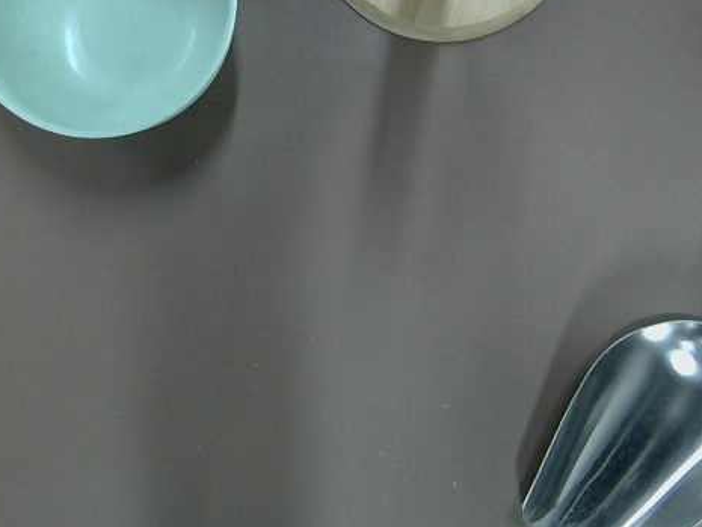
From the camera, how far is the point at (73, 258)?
15.1 in.
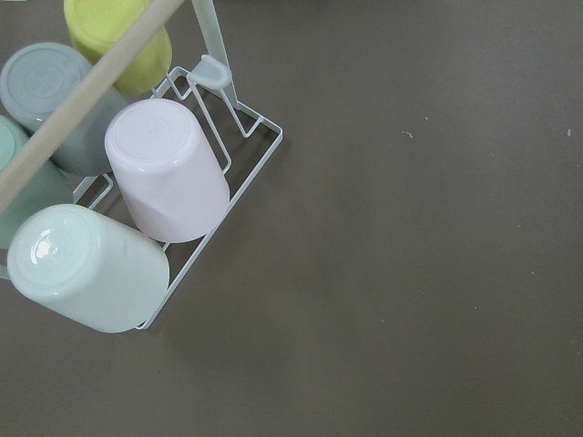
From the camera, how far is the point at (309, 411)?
14.2 in.
